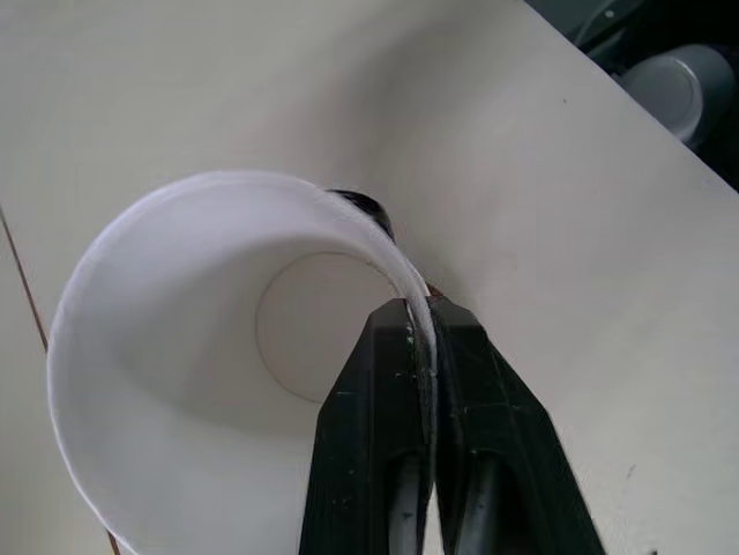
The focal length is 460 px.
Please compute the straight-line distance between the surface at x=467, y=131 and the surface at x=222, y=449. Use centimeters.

22.7 cm

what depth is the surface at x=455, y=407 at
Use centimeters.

6.3 cm

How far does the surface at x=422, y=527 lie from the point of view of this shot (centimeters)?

6.4 cm

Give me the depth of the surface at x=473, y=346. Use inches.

2.8 in

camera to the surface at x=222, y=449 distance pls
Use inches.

4.4 in

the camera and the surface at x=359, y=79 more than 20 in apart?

no

